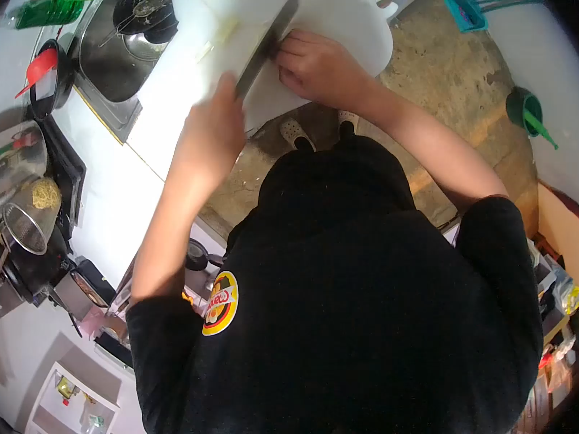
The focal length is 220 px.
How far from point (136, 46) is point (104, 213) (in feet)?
1.427

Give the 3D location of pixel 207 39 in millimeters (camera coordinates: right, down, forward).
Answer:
(-105, -241, 215)

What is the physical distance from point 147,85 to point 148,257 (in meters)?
0.265

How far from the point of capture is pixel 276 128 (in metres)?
1.104

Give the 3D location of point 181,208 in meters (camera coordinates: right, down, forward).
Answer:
(-0.109, -0.009, 0.208)

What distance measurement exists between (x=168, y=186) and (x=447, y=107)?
137.4cm

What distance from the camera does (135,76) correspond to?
1.341 feet

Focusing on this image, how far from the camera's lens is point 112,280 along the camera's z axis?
579mm

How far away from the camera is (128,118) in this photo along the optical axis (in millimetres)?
295

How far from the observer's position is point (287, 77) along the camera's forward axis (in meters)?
0.226

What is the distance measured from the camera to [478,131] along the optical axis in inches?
33.60

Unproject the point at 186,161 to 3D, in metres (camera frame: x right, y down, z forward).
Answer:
(-0.100, -0.055, 0.197)

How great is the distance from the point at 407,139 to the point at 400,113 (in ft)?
0.094

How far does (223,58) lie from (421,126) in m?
0.258

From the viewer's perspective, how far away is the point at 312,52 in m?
0.176

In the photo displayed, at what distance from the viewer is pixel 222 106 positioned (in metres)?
0.192

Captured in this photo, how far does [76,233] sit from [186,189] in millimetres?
679

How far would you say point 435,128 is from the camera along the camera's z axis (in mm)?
195
